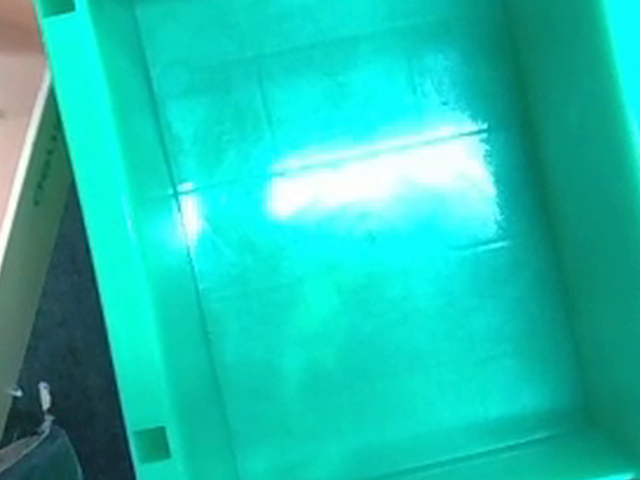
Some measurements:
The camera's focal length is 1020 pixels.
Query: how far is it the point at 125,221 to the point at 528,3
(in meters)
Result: Around 0.121 m.
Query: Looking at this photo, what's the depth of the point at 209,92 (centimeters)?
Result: Somewhere near 28.1 cm.
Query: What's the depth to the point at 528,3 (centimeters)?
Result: 26.0 cm or so.
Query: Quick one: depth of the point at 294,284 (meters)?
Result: Roughly 0.278 m.
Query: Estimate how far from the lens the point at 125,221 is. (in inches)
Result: Close to 8.0 in.
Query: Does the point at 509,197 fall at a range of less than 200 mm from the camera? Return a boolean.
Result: False
